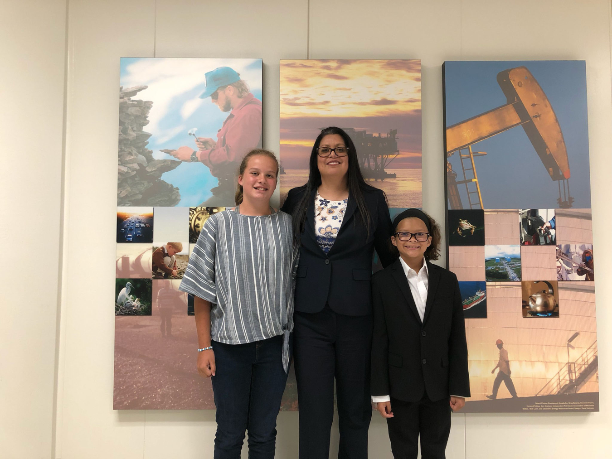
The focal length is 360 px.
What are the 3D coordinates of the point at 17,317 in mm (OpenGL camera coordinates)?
(-1671, -512, -2113)

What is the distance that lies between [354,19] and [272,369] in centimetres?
210

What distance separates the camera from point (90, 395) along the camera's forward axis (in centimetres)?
220

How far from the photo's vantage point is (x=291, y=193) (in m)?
2.04

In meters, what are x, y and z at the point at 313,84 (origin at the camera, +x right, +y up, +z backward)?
(0.05, 0.87, -2.21)

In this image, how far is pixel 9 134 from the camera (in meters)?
2.14

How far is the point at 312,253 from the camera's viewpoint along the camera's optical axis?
5.83 ft

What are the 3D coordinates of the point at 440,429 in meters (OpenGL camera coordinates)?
(0.62, -0.92, -1.68)

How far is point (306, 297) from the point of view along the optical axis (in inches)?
68.6

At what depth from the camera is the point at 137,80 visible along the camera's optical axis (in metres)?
2.23

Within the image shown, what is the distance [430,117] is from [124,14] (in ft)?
6.64

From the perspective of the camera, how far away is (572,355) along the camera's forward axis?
2.17m

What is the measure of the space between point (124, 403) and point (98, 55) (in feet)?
6.98

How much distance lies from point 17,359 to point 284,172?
1894mm

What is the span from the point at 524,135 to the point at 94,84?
268 cm

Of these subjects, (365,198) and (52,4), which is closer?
(365,198)

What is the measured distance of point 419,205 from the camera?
2.19m

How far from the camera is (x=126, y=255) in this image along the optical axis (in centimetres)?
220

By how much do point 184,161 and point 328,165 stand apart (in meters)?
0.94
